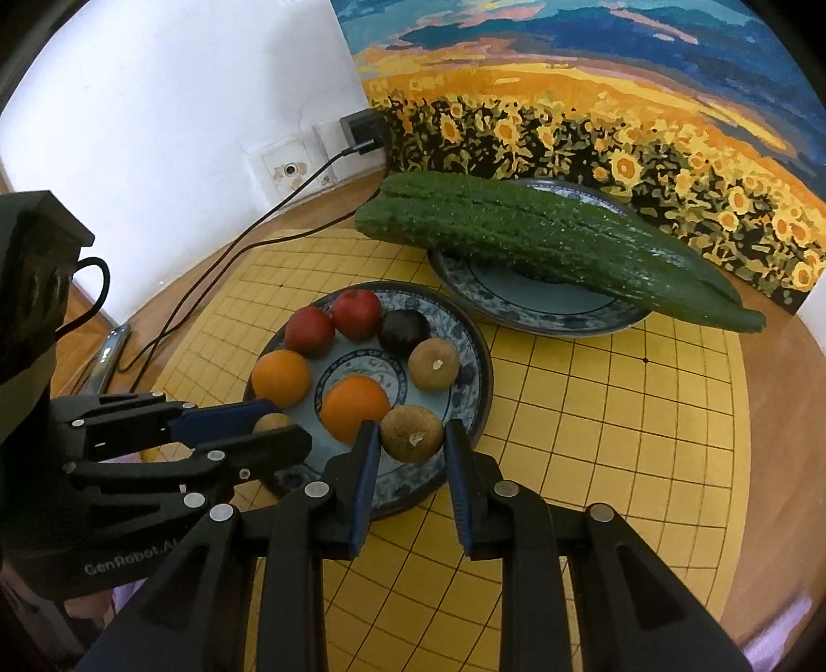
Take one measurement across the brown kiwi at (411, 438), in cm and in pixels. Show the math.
Real size ≈ 2.2 cm
Opposite edges: (411, 405), (411, 463)
Apparent size = 463 - 405 = 58 px
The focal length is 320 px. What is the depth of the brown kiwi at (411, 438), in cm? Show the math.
Depth = focal length * real size / apparent size = 320 * 2.2 / 58 = 12.1 cm
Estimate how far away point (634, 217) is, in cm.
19.4
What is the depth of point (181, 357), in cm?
24.4
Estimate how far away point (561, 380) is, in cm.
15.8
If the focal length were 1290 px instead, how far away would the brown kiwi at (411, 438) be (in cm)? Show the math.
Depth = focal length * real size / apparent size = 1290 * 2.2 / 58 = 48.9 cm
